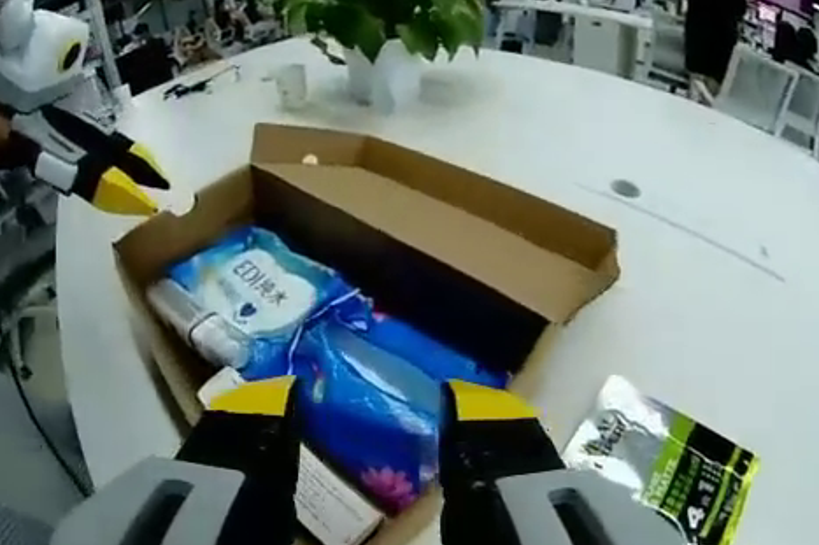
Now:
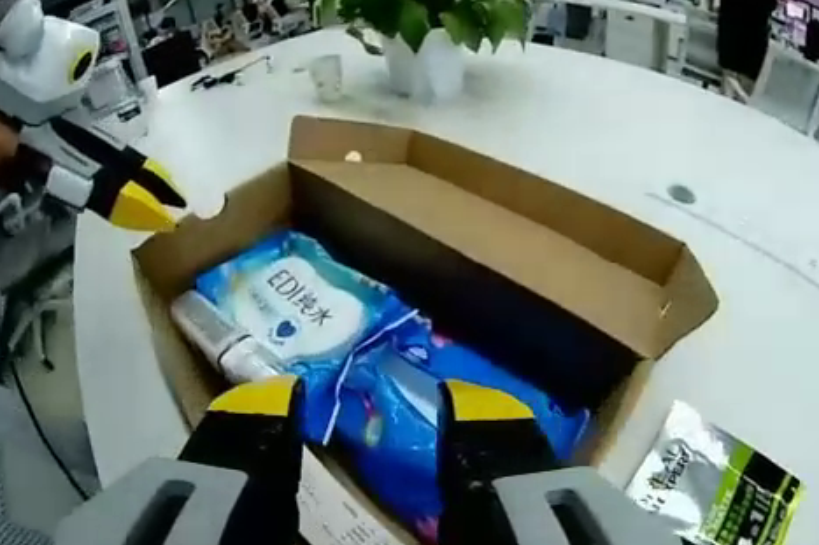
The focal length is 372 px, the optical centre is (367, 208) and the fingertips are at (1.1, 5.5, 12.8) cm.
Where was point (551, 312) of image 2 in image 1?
[479, 290]
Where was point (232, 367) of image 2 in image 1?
[201, 339]
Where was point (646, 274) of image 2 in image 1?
[576, 258]
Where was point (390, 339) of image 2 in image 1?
[334, 312]
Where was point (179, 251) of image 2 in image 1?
[155, 244]
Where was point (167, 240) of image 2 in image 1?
[144, 234]
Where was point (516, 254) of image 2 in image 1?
[454, 243]
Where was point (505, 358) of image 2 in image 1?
[436, 329]
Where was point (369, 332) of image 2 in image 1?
[317, 307]
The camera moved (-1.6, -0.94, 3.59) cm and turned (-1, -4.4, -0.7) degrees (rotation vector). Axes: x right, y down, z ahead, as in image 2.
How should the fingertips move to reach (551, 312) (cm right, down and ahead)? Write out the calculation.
Same point in image 1: (479, 290)
Lens distortion: too large to triangulate
Depth ≈ 15.1 cm
Right of the camera ≈ 8.4 cm
Down from the camera ≈ 4.8 cm
From the fingertips = (right, down, depth) − fingertips = (8.4, 4.8, 15.1) − (1.1, 5.5, 12.8) = (7.3, -0.7, 2.3) cm
Between the fingers? no
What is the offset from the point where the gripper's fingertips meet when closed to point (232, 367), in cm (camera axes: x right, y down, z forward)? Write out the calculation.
Same point in image 1: (201, 339)
Lens distortion: large, but it has little effect on this depth
With the camera's turn undone = (201, 339) rotated by (1, 4.4, 0.7) degrees = (234, 326)
Parallax in y = 326 − 367 = -41 px
Pixels from centre = 326 − 208 = 118 px
Depth = (focal length × move down − pixels from centre × move ahead) ÷ parallax = (372 × (-0.94) − 118 × 3.59) ÷ (-41) = (-349.68 − 423.62) ÷ (-41) = -773.3 ÷ (-41) = 18.9 cm
Right of the camera ≈ -7.7 cm
Down from the camera ≈ 9.1 cm
From the fingertips = (right, down, depth) − fingertips = (-7.7, 9.1, 18.9) − (1.1, 5.5, 12.8) = (-8.8, 3.6, 6.1) cm
Between the fingers? no
